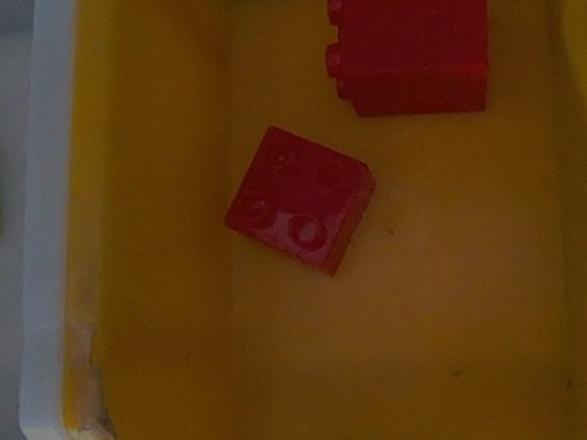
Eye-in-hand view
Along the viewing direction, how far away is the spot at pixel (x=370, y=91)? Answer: Maybe 20.5 cm.
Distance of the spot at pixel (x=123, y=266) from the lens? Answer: Roughly 15.9 cm from the viewpoint.
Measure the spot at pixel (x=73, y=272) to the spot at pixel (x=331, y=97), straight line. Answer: About 10.6 cm.
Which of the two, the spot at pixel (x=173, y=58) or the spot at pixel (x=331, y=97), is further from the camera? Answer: the spot at pixel (x=331, y=97)
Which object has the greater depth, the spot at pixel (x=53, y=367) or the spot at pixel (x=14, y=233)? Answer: It's the spot at pixel (x=14, y=233).
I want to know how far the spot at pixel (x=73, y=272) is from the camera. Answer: It's roughly 15.3 cm from the lens.
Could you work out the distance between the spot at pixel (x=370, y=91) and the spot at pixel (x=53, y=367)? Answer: Just about 11.2 cm.
